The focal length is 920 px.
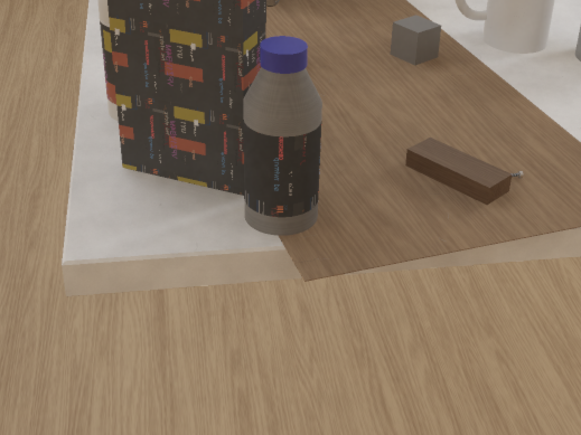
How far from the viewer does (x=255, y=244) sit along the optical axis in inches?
24.64

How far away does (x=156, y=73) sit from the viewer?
25.53 inches

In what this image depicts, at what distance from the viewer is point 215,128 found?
0.653 metres

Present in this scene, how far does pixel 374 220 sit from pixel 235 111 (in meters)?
0.124

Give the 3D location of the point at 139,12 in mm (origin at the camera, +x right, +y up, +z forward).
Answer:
(-101, 138, 628)

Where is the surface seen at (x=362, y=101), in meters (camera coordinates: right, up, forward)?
(0.063, 0.103, 0.812)

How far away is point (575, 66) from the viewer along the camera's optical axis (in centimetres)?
89.3

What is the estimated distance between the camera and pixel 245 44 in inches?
24.17

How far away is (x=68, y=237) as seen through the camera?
629 mm

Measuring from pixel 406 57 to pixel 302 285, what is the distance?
0.878 m

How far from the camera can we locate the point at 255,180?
617mm

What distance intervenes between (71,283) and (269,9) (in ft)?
1.572

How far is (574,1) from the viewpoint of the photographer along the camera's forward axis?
1.052 m

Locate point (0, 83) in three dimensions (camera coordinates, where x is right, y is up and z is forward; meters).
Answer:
(-0.731, 0.340, 2.401)

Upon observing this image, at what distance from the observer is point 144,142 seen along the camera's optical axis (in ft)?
2.244

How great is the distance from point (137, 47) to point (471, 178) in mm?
256
